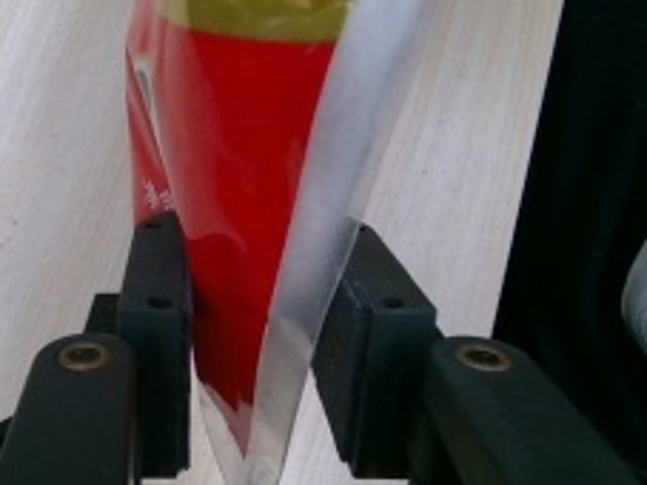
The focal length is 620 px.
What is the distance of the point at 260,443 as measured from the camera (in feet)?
0.306

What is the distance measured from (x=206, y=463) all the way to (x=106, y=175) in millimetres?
110

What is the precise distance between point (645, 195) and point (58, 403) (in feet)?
1.149

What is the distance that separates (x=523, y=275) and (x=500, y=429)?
0.984 ft

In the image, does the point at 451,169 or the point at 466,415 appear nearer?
the point at 466,415

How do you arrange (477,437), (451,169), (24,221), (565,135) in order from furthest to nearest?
(565,135), (451,169), (24,221), (477,437)

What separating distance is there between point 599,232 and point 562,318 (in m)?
0.048

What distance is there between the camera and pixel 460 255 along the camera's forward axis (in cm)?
24.5

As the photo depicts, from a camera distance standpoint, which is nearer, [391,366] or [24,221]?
[391,366]

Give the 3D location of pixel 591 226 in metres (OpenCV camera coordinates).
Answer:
(0.136, -0.008, 0.351)

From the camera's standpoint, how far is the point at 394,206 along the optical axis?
9.60 inches

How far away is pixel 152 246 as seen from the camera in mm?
98

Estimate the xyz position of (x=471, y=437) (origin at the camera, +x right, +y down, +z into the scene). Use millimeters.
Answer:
(15, 20, 67)

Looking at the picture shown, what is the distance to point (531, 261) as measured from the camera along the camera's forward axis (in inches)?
13.93

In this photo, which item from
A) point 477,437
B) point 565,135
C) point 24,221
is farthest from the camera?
point 565,135

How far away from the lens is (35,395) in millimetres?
64

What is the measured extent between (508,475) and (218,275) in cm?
4.7

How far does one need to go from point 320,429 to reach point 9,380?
0.359ft

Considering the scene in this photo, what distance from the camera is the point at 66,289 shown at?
0.684ft

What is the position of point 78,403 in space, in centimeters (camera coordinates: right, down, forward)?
(-2.7, 1.8, 6.4)

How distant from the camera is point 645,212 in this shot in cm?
35.2

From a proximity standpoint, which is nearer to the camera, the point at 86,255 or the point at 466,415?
the point at 466,415

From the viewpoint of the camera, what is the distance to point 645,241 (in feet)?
1.142
